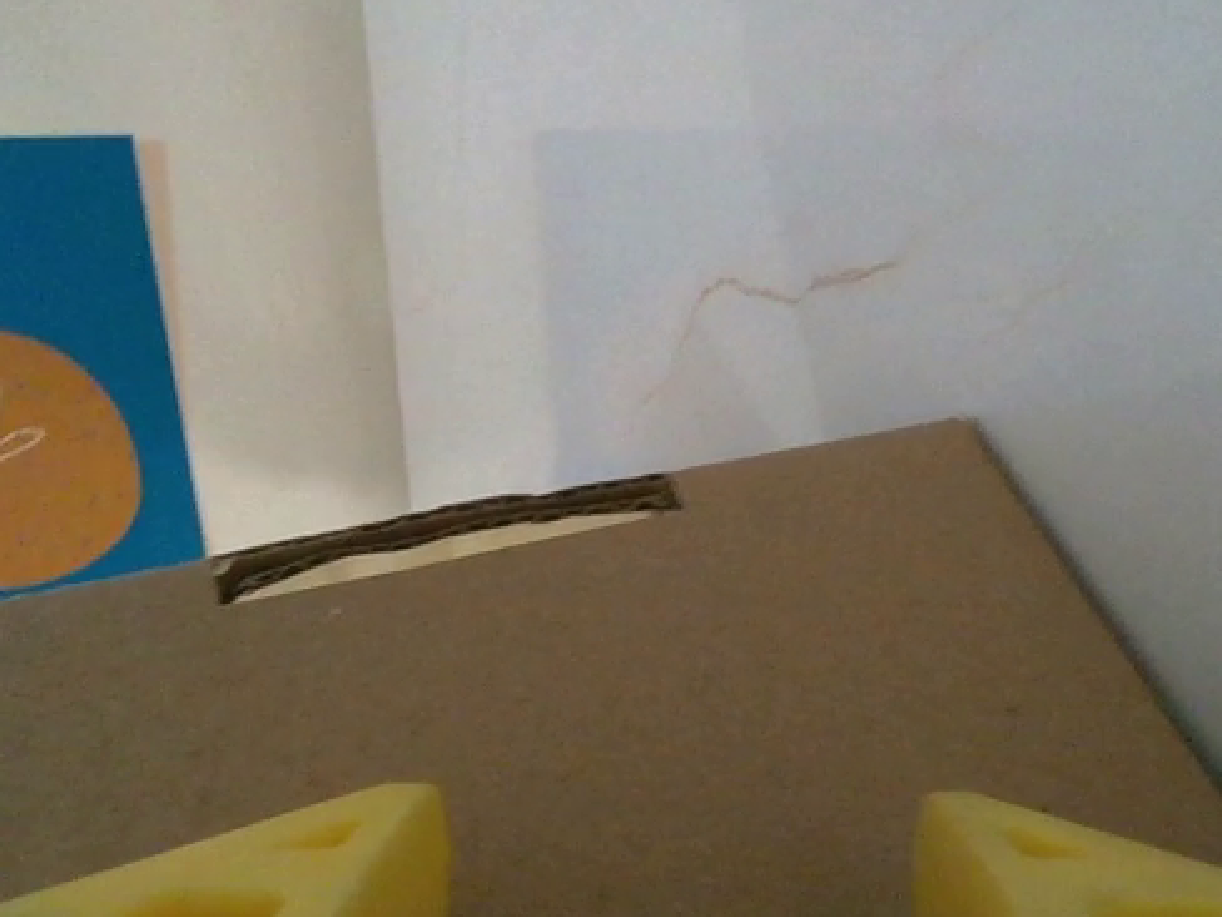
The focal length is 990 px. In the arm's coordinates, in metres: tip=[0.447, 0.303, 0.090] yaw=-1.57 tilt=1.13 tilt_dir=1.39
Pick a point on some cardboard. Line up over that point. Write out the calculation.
Cardboard: at (684, 717)
Spot straight below the gripper: (1140, 692)
Offset right in the image ≈ -0.021 m
Offset up in the image ≈ -0.002 m
Image right, in the arm's axes = (cos(yaw), sin(yaw)) = (cos(-1.57), sin(-1.57)) = (0.001, -1.000)
Image up, in the arm's axes = (-sin(yaw), cos(yaw)) = (1.000, 0.001)
Move = offset right * image right + offset up * image up = -0.021 * (0.001, -1.000) + (-0.002) * (1.000, 0.001) = (-0.002, 0.021) m
New position = tip + move = (0.447, 0.303) + (-0.002, 0.021) = (0.445, 0.324) m
Length of the move = sqrt((-0.002)^2 + 0.021^2) = 0.021 m
Lined up before moving (within 0.02 m)? 0.021 >= 0.02, so no
